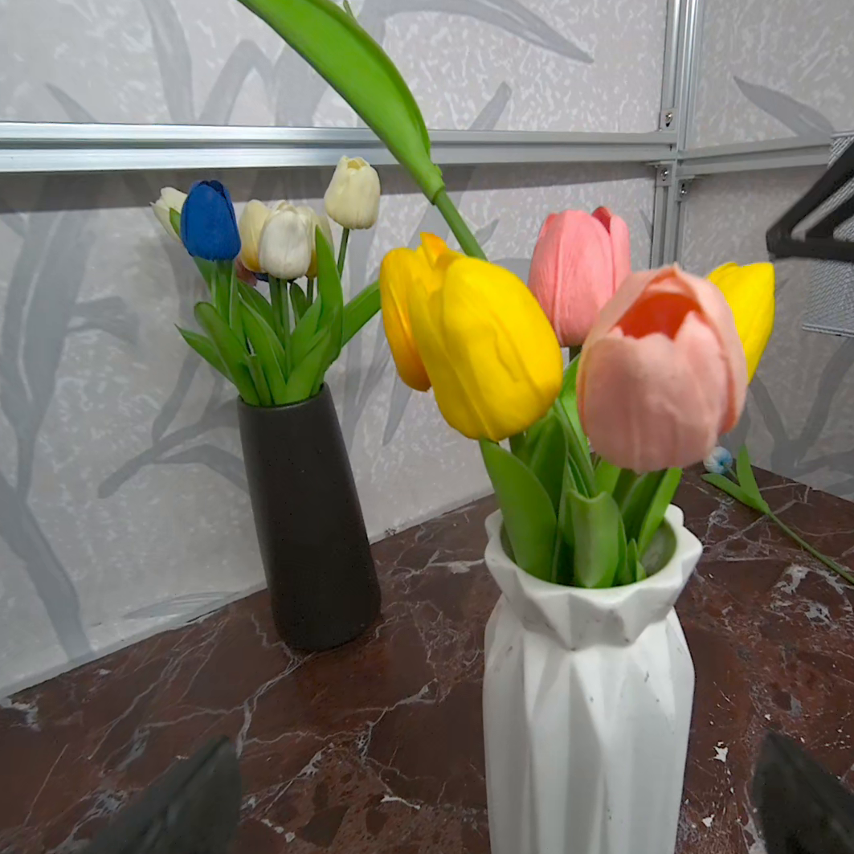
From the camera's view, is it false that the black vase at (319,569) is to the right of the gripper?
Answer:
yes
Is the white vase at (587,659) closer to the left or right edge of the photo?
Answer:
right
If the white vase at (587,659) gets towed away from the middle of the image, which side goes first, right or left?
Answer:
right
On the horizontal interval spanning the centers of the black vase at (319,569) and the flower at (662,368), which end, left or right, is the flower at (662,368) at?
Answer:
right
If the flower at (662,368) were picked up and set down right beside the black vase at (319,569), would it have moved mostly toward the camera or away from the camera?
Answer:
away from the camera
